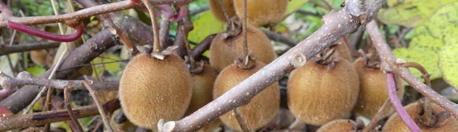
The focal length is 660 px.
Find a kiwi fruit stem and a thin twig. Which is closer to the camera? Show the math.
Kiwi fruit stem: at (427, 101), depth ≈ 43.2 cm
Thin twig: at (45, 87), depth ≈ 50.9 cm
Comparison: 43.2 < 50.9
Closer: kiwi fruit stem
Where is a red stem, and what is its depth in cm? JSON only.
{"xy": [47, 34], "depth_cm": 45.6}
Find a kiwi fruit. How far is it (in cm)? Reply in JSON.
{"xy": [323, 89], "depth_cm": 48.1}
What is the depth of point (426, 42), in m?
0.605
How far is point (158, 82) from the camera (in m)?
0.459
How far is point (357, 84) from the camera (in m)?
0.498
